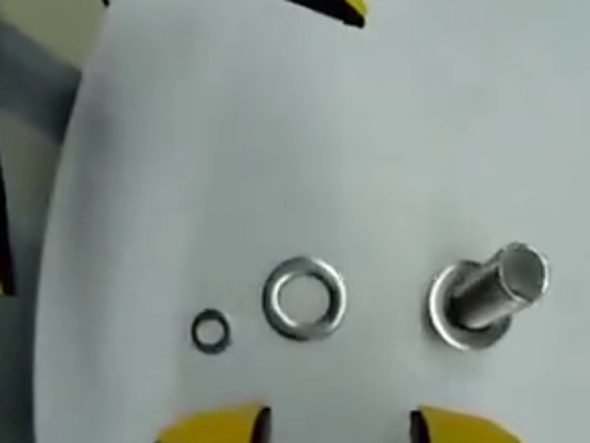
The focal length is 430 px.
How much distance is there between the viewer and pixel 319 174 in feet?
0.663

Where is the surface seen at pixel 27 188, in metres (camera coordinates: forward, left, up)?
(0.230, 0.165, 0.020)

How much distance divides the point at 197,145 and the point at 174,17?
4.26 inches

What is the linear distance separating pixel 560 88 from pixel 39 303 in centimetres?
30.9

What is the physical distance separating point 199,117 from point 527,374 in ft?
0.666

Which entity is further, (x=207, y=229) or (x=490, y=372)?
(x=207, y=229)

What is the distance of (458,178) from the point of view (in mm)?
194

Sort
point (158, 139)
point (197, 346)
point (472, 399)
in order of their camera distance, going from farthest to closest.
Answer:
1. point (158, 139)
2. point (197, 346)
3. point (472, 399)

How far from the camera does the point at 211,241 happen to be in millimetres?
195

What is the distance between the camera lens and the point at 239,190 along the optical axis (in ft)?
0.666

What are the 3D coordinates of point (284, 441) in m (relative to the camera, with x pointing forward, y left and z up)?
(0.160, 0.005, -0.090)

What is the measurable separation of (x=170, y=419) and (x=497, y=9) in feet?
0.974

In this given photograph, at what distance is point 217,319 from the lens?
18.1cm

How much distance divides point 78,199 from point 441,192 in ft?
0.608

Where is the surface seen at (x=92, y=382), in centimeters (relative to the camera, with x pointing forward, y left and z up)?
(17.7, 9.5, -7.4)

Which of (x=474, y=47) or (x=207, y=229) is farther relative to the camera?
(x=474, y=47)

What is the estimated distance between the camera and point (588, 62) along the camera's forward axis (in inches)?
8.44

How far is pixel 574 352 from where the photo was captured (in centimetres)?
15.8

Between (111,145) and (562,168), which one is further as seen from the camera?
(111,145)

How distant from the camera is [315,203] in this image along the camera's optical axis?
197mm

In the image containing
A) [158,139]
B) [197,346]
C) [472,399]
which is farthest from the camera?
[158,139]

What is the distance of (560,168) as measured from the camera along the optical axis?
0.625ft

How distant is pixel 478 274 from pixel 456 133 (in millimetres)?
96
